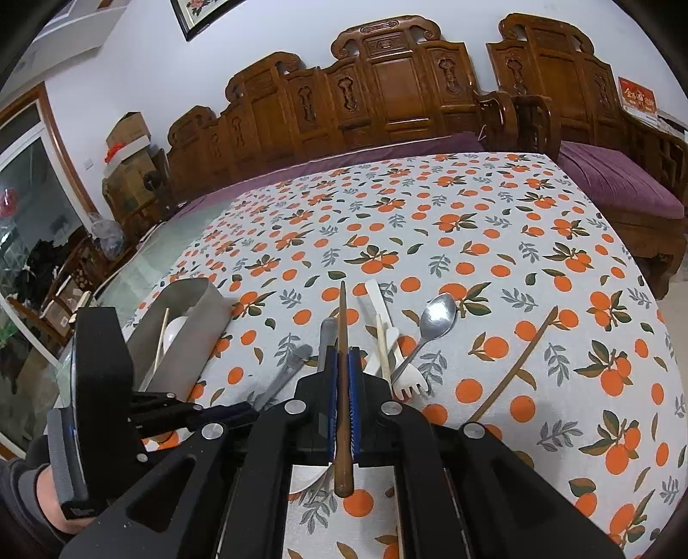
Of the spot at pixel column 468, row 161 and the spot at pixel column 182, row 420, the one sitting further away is the spot at pixel column 468, row 161.
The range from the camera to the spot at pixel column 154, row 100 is 126 cm.
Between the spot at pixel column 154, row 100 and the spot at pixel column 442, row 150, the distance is 211 cm.
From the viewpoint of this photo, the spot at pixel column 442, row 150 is 84 cm away.
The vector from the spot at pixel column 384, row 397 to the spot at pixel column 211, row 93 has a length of 190 cm.
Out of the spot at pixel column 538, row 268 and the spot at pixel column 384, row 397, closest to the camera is the spot at pixel column 384, row 397.
